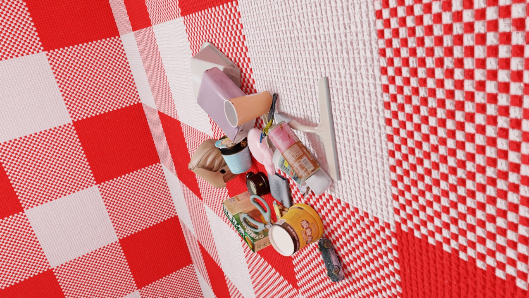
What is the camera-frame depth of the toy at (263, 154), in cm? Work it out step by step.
Opposite edges: (250, 129), (273, 174)
Real size across the line of sight ≈ 15.5 cm
Apparent size = √((273 − 250)² + (174 − 129)²) = 51 px
Focal length ≈ 380 px
Depth = focal length × real size / apparent size = 380 × 15.5 / 51 = 115.5 cm
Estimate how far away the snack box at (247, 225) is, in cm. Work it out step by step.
Opposite edges: (234, 196), (270, 245)
Real size across the line of sight ≈ 22.1 cm
Apparent size = √((270 − 234)² + (245 − 196)²) = 61 px
Depth = focal length × real size / apparent size = 380 × 22.1 / 61 = 137.7 cm
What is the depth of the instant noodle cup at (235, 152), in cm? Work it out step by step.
Opposite edges: (244, 137), (244, 172)
Real size across the line of sight ≈ 11.9 cm
Apparent size = 172 − 137 = 35 px
Depth = focal length × real size / apparent size = 380 × 11.9 / 35 = 129.2 cm
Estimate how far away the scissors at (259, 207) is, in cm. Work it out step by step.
Opposite edges: (256, 195), (256, 232)
Real size across the line of sight ≈ 12.4 cm
Apparent size = 232 − 195 = 37 px
Depth = focal length × real size / apparent size = 380 × 12.4 / 37 = 127.4 cm
